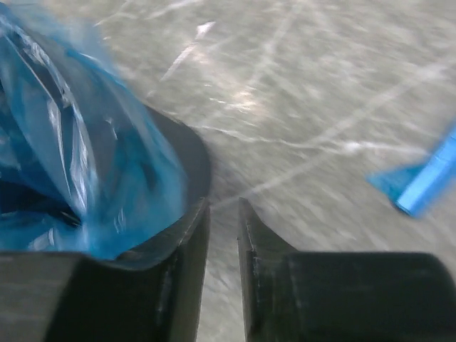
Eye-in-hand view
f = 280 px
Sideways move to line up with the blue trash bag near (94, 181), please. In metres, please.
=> Should be 0.048 m to the left.
